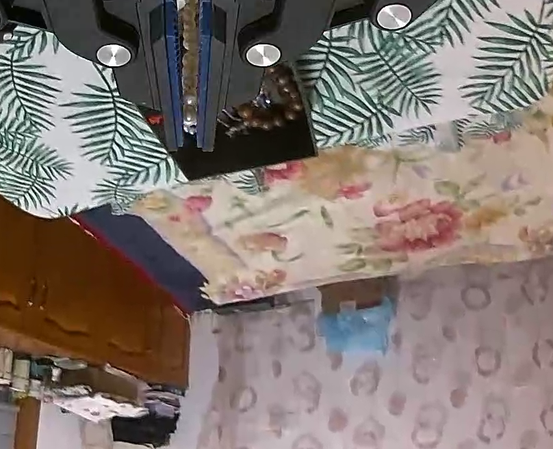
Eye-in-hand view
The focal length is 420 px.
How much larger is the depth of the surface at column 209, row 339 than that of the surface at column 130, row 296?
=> Approximately 0.38 m
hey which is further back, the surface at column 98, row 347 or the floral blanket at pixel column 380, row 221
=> The surface at column 98, row 347
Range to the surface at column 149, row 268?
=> Approximately 1.33 m
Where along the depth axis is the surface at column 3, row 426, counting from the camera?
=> Approximately 1.52 m
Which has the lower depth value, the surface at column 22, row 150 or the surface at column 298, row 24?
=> The surface at column 298, row 24
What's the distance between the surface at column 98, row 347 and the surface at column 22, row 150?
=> Approximately 1.49 m
